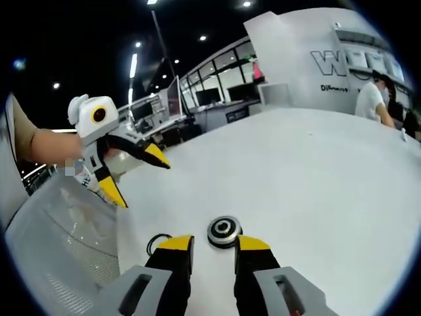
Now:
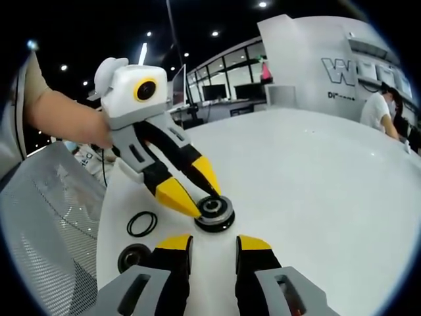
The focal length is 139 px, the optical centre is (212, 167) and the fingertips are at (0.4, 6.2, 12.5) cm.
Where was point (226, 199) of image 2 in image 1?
[234, 219]
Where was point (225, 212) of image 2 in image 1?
[234, 232]
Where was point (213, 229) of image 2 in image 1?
[224, 246]
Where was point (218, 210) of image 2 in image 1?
[228, 231]
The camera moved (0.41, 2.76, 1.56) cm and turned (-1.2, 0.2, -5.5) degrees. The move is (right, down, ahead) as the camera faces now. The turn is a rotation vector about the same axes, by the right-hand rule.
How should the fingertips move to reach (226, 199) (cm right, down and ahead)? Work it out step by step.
Match in image 1: (234, 219)
Lens distortion: too large to triangulate
Estimated depth ≈ 14.9 cm
Right of the camera ≈ 1.6 cm
Down from the camera ≈ 3.6 cm
From the fingertips = (right, down, depth) - fingertips = (1.6, 3.6, 14.9) - (0.4, 6.2, 12.5) = (1.2, -2.6, 2.4) cm
Between the fingers? no
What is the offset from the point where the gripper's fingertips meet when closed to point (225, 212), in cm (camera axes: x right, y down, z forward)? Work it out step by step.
Match in image 1: (234, 232)
Lens distortion: too large to triangulate
Estimated depth ≈ 13.3 cm
Right of the camera ≈ 1.4 cm
Down from the camera ≈ 4.5 cm
From the fingertips = (right, down, depth) - fingertips = (1.4, 4.5, 13.3) - (0.4, 6.2, 12.5) = (1.0, -1.7, 0.8) cm
Between the fingers? maybe
